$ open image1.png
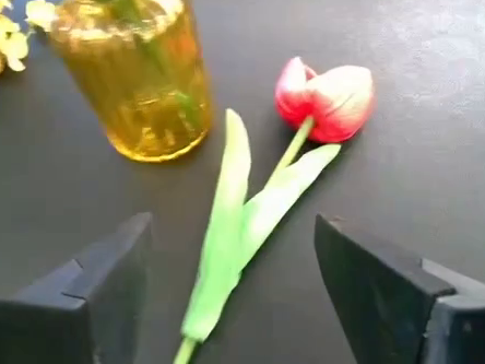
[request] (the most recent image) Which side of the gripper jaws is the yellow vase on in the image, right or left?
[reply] Left.
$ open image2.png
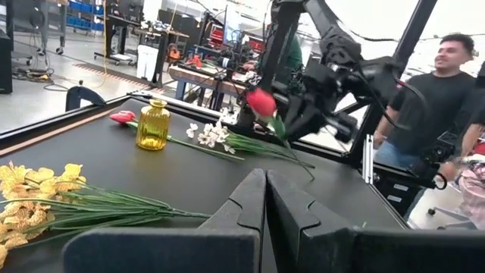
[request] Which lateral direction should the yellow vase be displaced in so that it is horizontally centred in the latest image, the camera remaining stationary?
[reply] Right.
